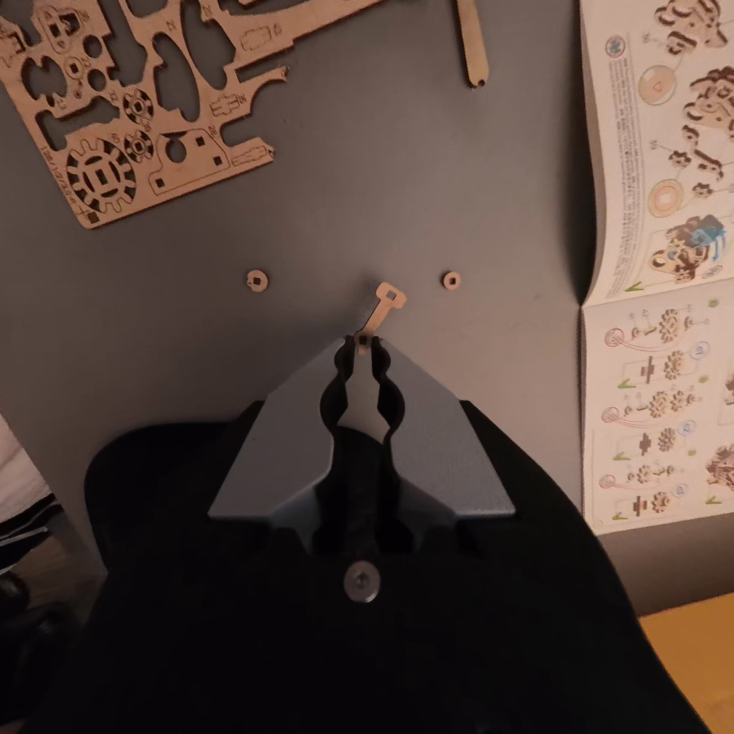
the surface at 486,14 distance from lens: 0.13 meters
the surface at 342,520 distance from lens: 0.18 meters
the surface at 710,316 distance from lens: 0.16 meters
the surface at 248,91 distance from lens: 0.13 meters
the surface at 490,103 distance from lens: 0.14 meters
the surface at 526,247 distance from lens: 0.16 meters
